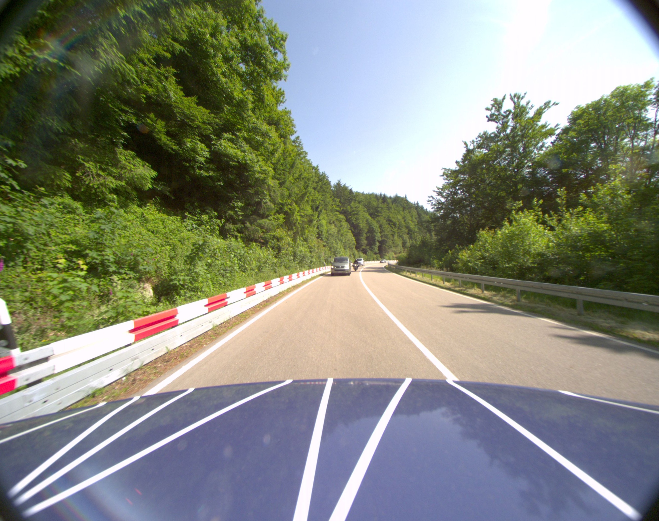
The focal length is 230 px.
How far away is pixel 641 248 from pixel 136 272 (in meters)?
15.0

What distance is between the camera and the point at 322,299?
32.8ft

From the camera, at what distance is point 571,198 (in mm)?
21535

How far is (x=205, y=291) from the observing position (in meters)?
7.90

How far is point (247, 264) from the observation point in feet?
39.0

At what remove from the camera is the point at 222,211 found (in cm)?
1520

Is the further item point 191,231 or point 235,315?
point 191,231

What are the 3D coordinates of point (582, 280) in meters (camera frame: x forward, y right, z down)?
(9.89, 10.74, 0.75)

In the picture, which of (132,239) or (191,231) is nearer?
(132,239)

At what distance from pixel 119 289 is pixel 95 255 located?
1366 millimetres

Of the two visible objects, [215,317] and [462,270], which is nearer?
[215,317]

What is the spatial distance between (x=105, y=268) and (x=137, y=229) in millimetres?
3526

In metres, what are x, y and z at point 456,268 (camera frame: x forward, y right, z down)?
(21.97, 11.93, 0.49)

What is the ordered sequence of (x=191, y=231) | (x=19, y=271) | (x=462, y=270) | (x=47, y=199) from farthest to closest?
(x=462, y=270) > (x=191, y=231) > (x=47, y=199) > (x=19, y=271)

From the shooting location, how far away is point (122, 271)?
602 cm

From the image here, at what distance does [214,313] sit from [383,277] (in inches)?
674

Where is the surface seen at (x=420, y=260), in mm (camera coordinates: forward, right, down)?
(31037, 11984, -360)

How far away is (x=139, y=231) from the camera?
8471 mm

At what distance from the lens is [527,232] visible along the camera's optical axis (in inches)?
424

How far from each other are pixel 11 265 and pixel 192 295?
3.57m

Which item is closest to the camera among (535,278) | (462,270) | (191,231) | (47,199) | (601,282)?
(47,199)

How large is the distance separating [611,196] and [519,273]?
438cm

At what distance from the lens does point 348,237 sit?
70020 millimetres
